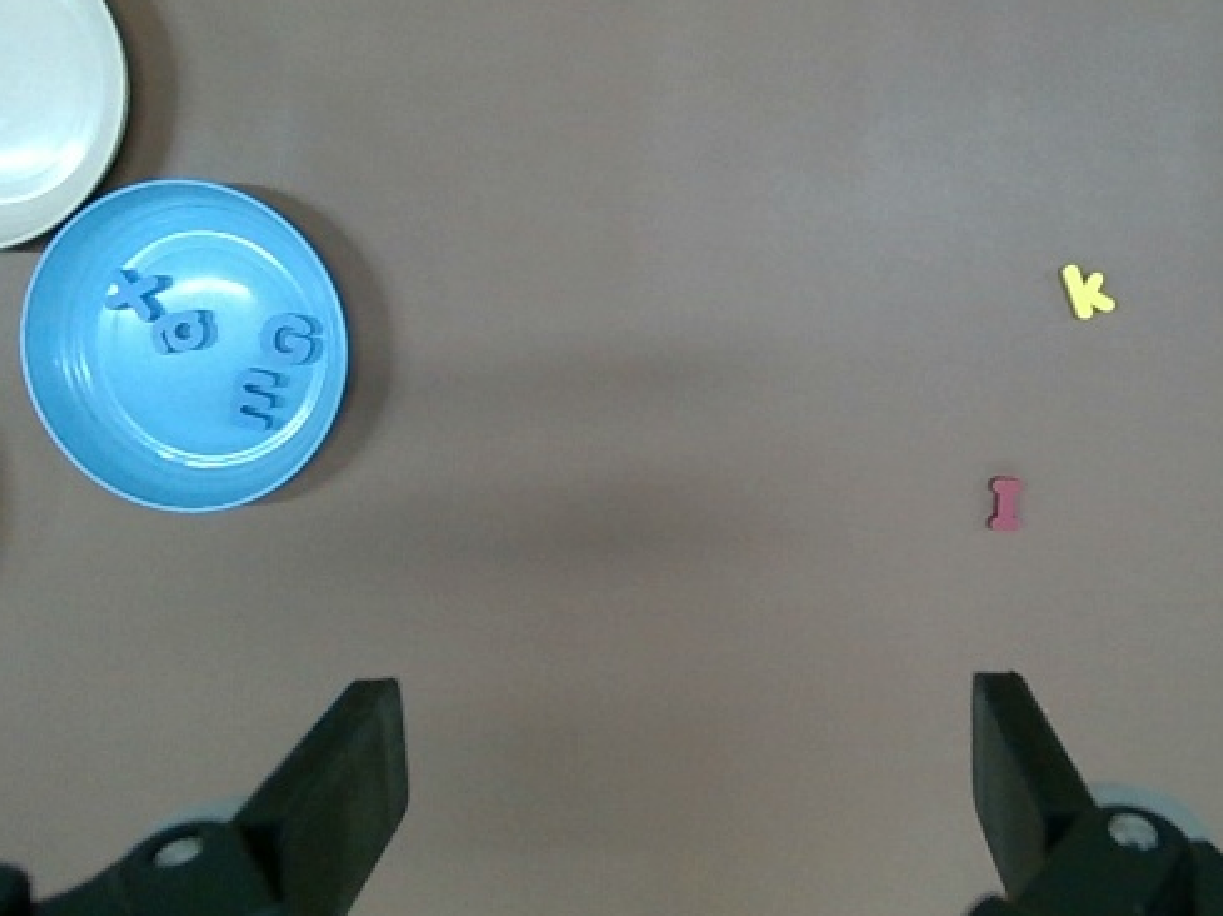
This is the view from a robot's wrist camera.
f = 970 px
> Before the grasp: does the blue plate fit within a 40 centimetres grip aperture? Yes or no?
Yes
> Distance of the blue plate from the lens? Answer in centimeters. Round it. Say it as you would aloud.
Fifty-nine centimetres
